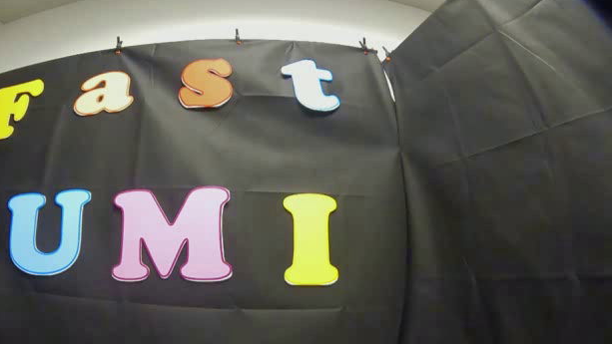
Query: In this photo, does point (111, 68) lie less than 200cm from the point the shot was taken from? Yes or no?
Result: Yes
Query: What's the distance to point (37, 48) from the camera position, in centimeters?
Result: 105.8cm
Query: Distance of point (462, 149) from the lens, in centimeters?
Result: 91.8cm
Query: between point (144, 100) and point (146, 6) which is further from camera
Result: Point (146, 6)
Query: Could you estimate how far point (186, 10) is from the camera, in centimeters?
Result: 130.1cm
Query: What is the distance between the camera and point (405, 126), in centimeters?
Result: 114.9cm
